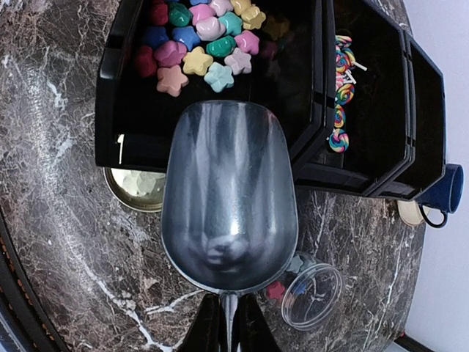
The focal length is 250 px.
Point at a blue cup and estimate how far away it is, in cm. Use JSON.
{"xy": [443, 196], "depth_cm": 31.4}
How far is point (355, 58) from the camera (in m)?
0.238
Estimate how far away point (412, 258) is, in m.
0.453
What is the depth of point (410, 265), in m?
0.454
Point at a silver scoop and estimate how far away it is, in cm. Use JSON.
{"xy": [230, 216], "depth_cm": 9.3}
